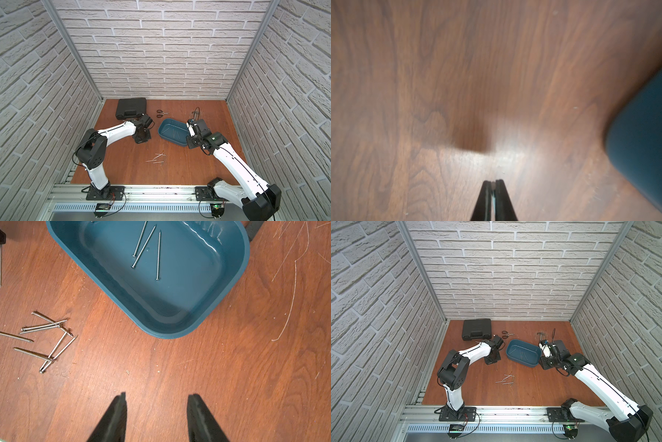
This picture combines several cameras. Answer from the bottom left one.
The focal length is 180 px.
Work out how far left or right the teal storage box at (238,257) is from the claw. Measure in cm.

From here, 9.1 centimeters to the right.

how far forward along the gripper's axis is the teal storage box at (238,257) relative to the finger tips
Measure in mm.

It's 154 millimeters.

